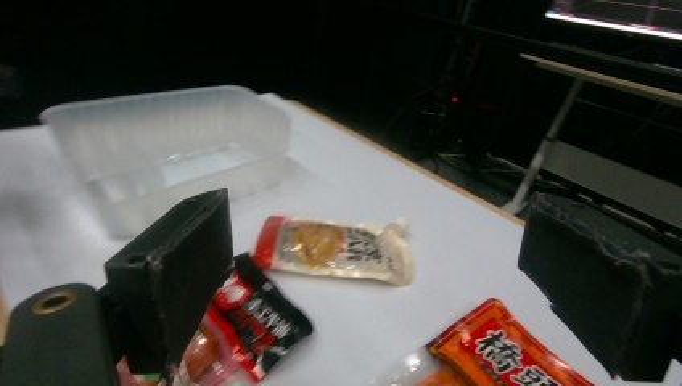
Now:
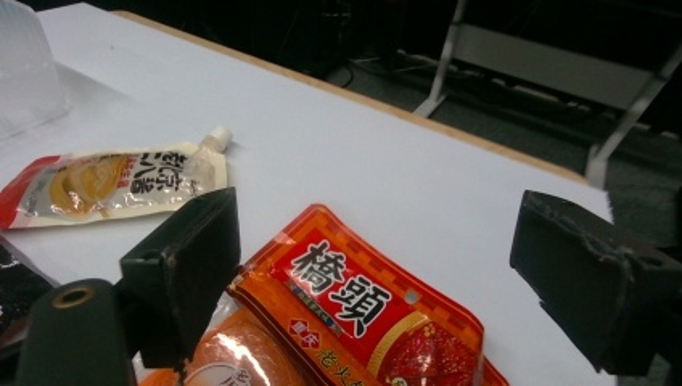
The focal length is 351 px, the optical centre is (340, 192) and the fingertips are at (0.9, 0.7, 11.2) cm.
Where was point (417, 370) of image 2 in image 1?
out of view
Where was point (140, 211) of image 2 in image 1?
[354, 274]
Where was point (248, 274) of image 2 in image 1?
[442, 344]
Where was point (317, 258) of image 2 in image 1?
[496, 343]
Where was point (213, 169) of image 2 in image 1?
[399, 251]
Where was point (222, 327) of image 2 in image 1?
[434, 380]
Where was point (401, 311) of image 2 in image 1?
out of view
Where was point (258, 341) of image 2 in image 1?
out of view
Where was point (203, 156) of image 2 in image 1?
[390, 239]
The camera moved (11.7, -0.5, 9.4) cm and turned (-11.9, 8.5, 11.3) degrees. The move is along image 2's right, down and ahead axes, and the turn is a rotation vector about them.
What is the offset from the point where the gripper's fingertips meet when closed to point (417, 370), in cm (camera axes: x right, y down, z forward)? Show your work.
In image 1: out of view, so can't triangulate
Depth by eye ≈ 18.4 cm
Right of the camera = (x - centre x) · depth / focal length = (417 - 340) · 18.4 / 351 = 4.0 cm
Down from the camera = (y - centre y) · depth / focal length = (370 - 192) · 18.4 / 351 = 9.3 cm
From the fingertips = (right, down, depth) - fingertips = (4.0, 9.3, 18.4) - (0.9, 0.7, 11.2) = (3.1, 8.6, 7.2) cm
Is that point where the fingertips would close? no
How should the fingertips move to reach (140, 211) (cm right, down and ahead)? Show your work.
In image 1: (354, 274)
Lens distortion: small
Without the rotation = (354, 274) rotated by (11.9, -8.5, -11.3) degrees = (311, 201)
Shift in x = 311 - 140 = 171 px
Pixels from centre = 311 - 340 = -29 px
Depth = (focal length · move right - pixels from centre · move ahead) / shift = (351 · 11.7 - (-29) · 9.4) / 171 = (4106.7 - (-272.6)) / 171 = 4379.3 / 171 = 25.6 cm
Right of the camera = (x - centre x) · depth / focal length = (140 - 340) · 25.6 / 351 = -14.6 cm
Down from the camera = (y - centre y) · depth / focal length = (211 - 192) · 25.6 / 351 = 1.4 cm
From the fingertips = (right, down, depth) - fingertips = (-14.6, 1.4, 25.6) - (0.9, 0.7, 11.2) = (-15.5, 0.7, 14.4) cm
Is that point where the fingertips would close? no
